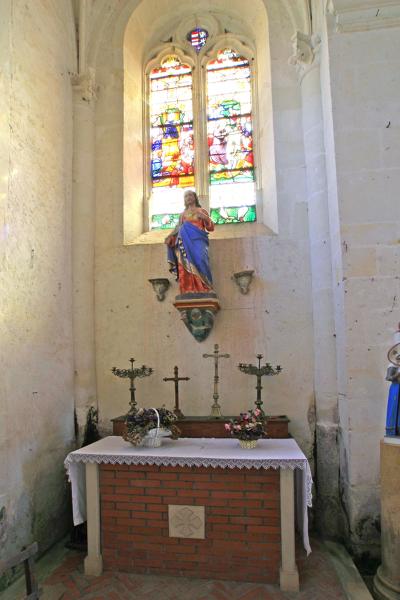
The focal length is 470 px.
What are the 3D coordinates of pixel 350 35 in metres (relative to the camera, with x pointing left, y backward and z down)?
(-1.53, -4.73, -2.69)

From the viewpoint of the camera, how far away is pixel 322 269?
199 inches

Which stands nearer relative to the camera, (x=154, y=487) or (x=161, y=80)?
(x=154, y=487)

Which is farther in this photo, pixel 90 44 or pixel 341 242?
pixel 90 44

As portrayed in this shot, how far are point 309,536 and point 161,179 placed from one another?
4725 millimetres

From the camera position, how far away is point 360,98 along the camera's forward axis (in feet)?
15.2

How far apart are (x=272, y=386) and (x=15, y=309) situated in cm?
283

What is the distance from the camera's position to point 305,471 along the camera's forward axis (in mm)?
3764

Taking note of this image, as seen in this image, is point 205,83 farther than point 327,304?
Yes

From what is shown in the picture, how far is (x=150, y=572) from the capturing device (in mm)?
3988

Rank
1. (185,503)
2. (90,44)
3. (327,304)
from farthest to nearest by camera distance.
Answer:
(90,44), (327,304), (185,503)

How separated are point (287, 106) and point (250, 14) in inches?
66.4

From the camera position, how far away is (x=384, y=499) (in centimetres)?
369

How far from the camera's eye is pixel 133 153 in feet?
20.4

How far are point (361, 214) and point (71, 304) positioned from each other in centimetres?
335

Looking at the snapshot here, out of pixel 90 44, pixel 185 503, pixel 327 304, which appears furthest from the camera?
pixel 90 44

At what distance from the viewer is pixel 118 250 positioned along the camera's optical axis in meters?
5.76

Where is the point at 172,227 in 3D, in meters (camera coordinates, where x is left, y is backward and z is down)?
(0.37, -6.30, -0.98)

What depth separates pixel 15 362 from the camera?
421cm

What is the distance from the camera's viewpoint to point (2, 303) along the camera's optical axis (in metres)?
4.06

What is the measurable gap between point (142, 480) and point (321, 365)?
2197 millimetres

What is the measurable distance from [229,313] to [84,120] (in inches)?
121

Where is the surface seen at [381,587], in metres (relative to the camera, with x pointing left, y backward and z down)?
(-1.41, -3.61, 2.23)
